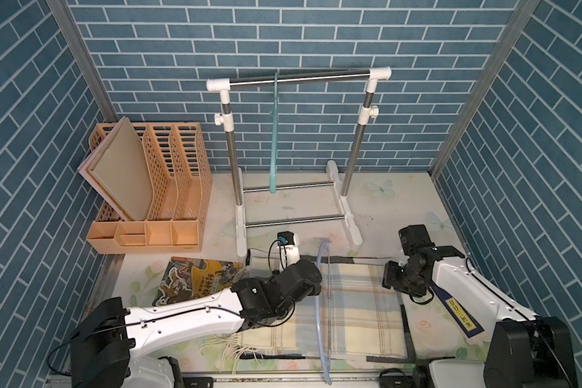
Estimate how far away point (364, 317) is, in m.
0.849
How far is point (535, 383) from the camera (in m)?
0.428
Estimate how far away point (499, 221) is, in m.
0.923
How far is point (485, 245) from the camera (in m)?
0.983
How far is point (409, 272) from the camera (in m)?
0.728
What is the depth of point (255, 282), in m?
0.588
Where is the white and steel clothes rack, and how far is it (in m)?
(260, 205), 1.139 m
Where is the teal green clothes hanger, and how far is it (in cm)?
(273, 182), 74.3 cm
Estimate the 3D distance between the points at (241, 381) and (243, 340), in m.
0.095
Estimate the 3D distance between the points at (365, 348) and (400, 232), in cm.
31.3
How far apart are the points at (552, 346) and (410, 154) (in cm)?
88.7
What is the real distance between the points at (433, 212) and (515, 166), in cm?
31.1
